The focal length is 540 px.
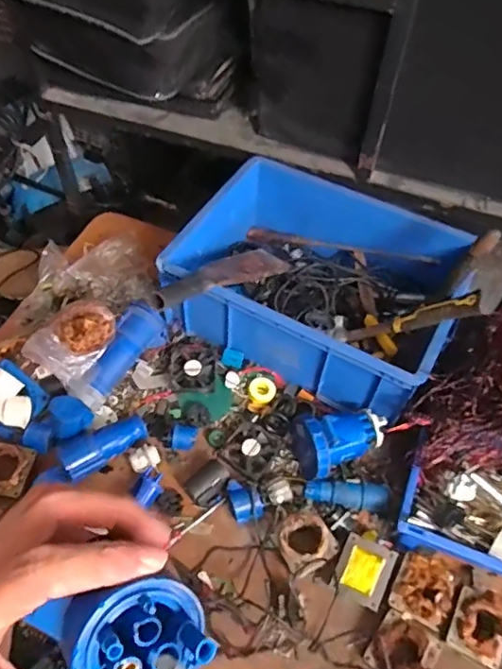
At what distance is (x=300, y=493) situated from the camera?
0.88m

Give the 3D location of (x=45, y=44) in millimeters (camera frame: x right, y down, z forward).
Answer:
(-407, -572, 1100)

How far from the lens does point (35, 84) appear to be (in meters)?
1.27

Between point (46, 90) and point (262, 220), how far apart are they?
0.56m

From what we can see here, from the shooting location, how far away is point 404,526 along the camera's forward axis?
785 millimetres

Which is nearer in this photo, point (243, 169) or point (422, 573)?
point (422, 573)

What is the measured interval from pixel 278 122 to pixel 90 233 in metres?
0.48

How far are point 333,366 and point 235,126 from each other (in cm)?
59.6

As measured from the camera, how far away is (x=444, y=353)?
0.87 meters

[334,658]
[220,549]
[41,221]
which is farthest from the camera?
[41,221]

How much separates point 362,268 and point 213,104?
1.494ft

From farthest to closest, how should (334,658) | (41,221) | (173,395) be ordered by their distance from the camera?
1. (41,221)
2. (173,395)
3. (334,658)

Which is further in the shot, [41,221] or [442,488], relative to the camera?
[41,221]

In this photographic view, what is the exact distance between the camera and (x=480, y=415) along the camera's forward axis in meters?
0.82

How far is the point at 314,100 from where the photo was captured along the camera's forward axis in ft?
3.40

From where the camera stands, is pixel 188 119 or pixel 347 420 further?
pixel 188 119

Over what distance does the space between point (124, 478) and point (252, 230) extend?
2.063 ft

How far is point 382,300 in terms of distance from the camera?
1091mm

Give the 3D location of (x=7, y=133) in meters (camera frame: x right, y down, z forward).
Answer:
(-0.728, -0.596, 1.637)

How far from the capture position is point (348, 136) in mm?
1060

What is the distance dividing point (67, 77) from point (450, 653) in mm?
1292

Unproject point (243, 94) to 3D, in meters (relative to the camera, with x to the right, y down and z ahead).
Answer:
(-0.018, -0.559, 1.302)

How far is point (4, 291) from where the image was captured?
4.892 feet
